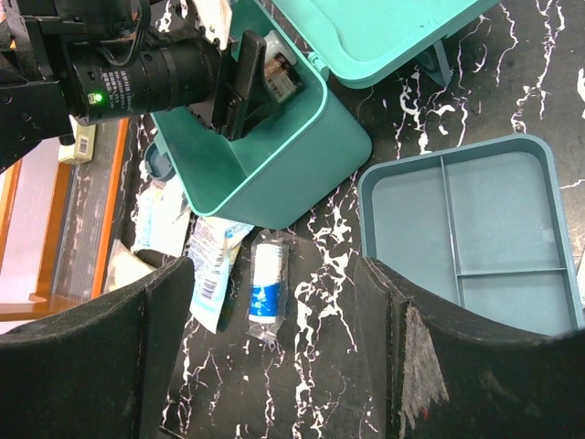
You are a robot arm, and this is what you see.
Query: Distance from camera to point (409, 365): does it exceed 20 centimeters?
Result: no
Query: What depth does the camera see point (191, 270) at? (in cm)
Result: 14.5
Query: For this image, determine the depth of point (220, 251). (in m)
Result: 0.414
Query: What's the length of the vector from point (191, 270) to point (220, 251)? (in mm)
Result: 273
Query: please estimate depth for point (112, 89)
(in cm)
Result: 25.2
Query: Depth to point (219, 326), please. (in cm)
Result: 44.2
